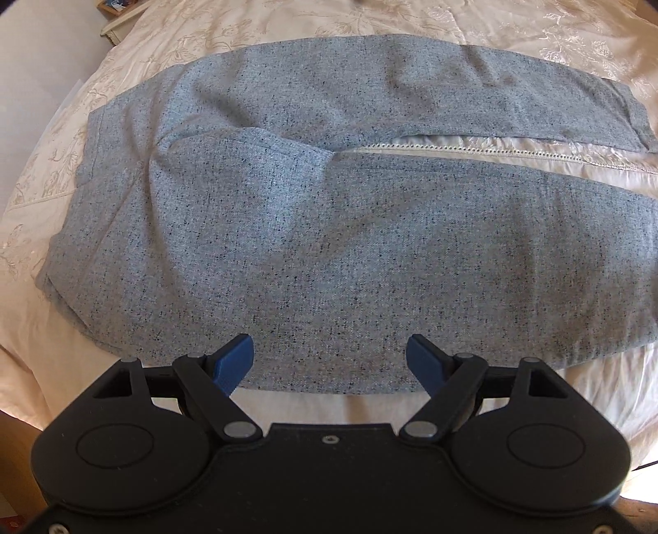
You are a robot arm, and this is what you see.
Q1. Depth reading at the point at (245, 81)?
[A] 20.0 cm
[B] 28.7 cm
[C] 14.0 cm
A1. B

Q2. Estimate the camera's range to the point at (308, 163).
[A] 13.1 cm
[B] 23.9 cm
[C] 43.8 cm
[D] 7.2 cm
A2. B

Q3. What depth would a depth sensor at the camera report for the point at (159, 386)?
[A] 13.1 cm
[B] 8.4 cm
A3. B

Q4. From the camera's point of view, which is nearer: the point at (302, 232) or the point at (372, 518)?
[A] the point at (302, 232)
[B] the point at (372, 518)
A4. B

